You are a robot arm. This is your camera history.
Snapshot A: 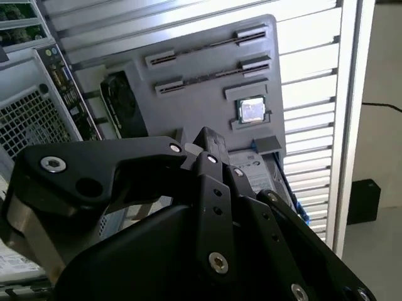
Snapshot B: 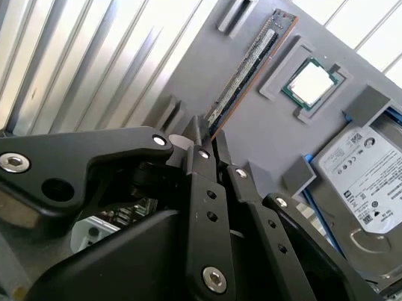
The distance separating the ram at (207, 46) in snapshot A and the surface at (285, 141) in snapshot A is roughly 181 mm.
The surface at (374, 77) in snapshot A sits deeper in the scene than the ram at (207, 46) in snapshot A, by 838 mm.
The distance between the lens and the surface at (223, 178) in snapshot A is 123 mm.
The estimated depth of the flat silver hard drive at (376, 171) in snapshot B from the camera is 245 mm.
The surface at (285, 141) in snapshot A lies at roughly 374 mm from the camera.
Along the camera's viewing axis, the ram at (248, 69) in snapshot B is 137 mm out.
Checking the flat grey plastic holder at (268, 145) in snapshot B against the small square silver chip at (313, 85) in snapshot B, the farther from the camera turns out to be the flat grey plastic holder.
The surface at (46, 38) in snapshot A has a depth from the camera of 279 mm.
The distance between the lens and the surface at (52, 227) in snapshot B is 62 mm.
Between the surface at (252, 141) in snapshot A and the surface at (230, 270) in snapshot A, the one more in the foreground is the surface at (230, 270) in snapshot A.
